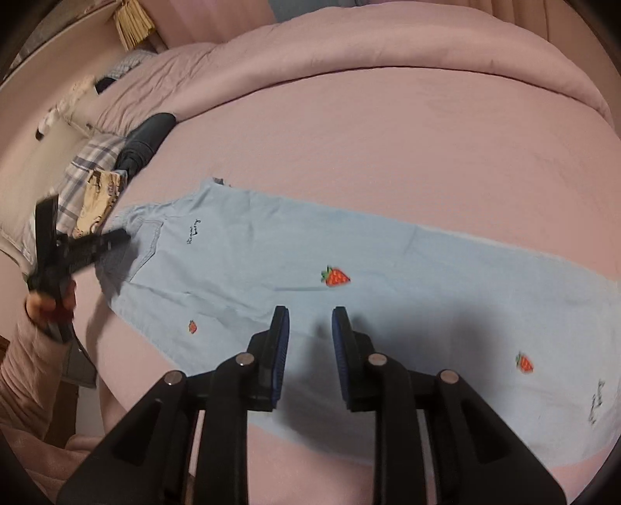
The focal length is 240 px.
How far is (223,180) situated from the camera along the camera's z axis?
0.296 meters

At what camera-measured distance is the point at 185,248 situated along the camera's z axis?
230mm

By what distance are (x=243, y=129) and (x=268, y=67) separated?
198 millimetres

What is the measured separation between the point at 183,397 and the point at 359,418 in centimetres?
11.2

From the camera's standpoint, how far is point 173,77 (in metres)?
0.696

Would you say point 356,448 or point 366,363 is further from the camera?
point 356,448

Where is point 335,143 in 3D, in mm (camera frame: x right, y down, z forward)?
(27, -129, 262)

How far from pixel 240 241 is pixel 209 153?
9.66 inches

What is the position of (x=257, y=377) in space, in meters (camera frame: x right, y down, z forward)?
(-0.019, 0.041, 0.071)

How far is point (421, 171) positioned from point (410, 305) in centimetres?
13.4

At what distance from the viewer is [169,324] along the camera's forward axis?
0.621 ft

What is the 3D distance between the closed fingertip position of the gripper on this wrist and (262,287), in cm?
7.2

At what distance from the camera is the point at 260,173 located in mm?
276

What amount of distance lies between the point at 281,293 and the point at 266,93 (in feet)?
1.507

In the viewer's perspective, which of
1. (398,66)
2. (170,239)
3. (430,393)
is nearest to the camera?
(430,393)

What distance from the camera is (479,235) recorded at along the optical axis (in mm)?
156

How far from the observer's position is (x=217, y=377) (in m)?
0.066

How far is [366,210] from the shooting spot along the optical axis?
203 mm

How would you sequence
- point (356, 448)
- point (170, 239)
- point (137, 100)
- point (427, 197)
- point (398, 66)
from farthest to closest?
point (137, 100)
point (398, 66)
point (170, 239)
point (427, 197)
point (356, 448)

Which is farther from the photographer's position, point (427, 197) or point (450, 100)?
point (450, 100)

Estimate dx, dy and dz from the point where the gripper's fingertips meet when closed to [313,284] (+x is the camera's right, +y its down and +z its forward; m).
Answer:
(0.000, -0.013, 0.049)

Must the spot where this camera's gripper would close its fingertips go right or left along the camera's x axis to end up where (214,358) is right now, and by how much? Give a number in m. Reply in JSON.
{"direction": "left", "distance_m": 0.077}

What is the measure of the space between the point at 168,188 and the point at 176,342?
11.73 inches

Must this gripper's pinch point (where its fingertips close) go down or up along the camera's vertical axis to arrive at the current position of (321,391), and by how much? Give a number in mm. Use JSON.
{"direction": "down", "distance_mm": 53}

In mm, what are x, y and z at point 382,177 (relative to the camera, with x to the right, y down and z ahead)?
(68, -72, 215)

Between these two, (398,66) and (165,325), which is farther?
(398,66)

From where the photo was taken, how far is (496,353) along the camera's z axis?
0.366ft
